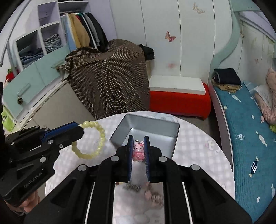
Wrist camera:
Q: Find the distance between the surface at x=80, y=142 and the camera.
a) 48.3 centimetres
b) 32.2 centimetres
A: b
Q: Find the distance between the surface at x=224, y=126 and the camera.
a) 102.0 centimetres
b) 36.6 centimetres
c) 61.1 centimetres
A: c
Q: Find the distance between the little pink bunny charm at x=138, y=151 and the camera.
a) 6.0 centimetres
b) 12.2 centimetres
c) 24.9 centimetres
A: b
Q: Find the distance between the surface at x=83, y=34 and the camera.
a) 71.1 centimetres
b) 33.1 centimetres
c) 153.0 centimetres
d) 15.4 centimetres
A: a
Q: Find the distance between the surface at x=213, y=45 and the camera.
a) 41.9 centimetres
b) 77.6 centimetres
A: b
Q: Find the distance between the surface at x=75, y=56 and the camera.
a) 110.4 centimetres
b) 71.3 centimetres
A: b
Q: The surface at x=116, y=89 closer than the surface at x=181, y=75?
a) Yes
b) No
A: a
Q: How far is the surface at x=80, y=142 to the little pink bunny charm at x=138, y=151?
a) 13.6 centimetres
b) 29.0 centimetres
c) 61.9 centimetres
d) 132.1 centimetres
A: b
